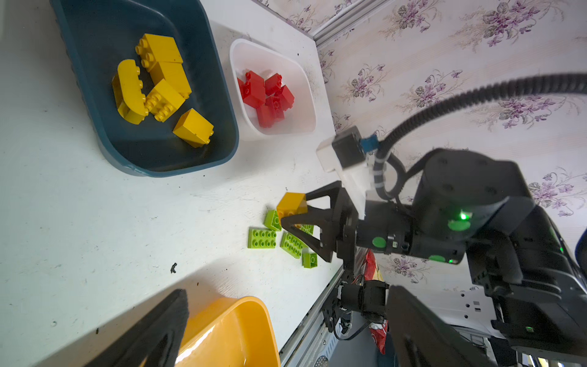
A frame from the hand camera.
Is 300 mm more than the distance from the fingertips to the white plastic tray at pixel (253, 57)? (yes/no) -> No.
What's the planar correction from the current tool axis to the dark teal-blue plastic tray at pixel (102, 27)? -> Left by 229 mm / up by 132 mm.
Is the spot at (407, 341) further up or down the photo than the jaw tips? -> Down.
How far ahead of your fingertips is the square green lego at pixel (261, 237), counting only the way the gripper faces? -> 241 mm.
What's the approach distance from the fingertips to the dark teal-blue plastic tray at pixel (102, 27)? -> 241 mm.
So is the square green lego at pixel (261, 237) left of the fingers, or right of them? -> Left.
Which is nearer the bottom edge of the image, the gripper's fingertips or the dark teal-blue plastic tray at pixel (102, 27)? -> The gripper's fingertips.
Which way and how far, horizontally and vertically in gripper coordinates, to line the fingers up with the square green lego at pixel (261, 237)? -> Left by 54 mm / down by 178 mm.
